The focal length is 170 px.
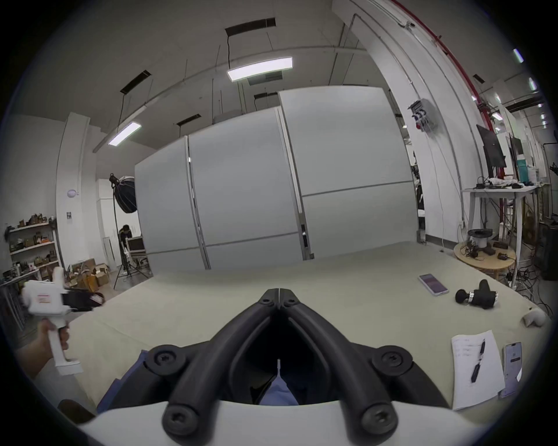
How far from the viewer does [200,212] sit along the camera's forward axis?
1532 mm

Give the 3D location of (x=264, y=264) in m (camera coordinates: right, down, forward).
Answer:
(-0.139, 0.381, 1.518)

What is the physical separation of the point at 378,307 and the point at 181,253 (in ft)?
5.991

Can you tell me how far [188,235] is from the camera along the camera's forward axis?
1.570 m

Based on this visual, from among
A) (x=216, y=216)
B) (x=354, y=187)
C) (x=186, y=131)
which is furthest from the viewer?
(x=186, y=131)

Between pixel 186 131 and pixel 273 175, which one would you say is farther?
pixel 186 131

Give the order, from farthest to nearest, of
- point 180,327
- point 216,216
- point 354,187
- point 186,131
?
point 186,131, point 216,216, point 354,187, point 180,327

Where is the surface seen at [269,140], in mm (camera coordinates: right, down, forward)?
(-85, -753, 1390)

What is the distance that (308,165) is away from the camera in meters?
1.371

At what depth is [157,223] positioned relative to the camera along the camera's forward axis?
1.606m

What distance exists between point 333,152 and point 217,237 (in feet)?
4.378

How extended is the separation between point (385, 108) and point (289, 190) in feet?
4.588

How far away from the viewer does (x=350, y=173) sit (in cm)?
133.8

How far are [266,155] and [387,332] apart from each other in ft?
4.826

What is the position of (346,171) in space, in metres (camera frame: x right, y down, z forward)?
(0.598, -0.460, 1.340)

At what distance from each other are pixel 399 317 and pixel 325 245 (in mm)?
1081

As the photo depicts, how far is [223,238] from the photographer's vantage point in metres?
1.534

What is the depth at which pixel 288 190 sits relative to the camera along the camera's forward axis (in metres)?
1.422

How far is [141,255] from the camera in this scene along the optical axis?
3117 millimetres

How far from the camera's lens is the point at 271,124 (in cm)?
137.0

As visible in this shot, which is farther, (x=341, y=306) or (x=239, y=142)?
(x=239, y=142)

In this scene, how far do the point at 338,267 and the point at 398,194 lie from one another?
3.524ft
